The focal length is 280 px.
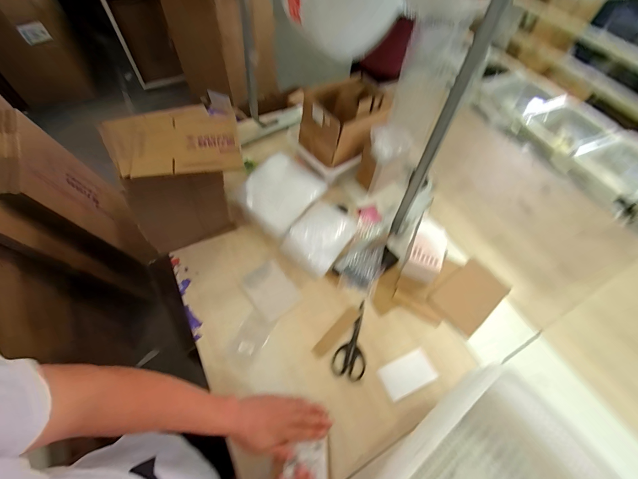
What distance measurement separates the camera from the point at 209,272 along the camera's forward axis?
0.819m

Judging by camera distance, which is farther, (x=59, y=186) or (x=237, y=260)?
(x=59, y=186)

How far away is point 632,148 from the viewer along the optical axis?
1251 mm

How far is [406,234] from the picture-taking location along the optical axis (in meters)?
0.899

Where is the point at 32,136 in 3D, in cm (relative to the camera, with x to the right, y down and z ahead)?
(-115.1, -41.3, 112.9)

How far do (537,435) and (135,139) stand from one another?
1030mm

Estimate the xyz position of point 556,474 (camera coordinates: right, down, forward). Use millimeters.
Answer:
(415, 410, 491)

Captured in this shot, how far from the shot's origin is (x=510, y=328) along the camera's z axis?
0.759 metres

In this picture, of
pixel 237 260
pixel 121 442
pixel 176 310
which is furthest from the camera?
pixel 176 310

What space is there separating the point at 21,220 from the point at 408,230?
129.1 centimetres

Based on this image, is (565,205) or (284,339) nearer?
(284,339)

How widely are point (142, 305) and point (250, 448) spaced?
1.075 metres

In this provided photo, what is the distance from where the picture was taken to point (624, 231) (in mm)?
1048

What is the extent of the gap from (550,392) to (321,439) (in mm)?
550

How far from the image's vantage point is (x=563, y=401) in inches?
26.04

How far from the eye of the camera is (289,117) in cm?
117.7

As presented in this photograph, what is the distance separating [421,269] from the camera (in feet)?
2.503

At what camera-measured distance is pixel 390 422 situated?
24.60 inches

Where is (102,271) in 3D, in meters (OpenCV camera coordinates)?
(-0.915, 0.134, 1.186)

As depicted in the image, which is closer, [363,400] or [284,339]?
[363,400]

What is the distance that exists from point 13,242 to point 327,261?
3.236ft

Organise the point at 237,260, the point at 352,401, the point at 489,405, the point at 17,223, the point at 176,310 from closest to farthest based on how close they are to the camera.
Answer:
the point at 489,405, the point at 352,401, the point at 237,260, the point at 17,223, the point at 176,310

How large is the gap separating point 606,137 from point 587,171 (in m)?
0.283
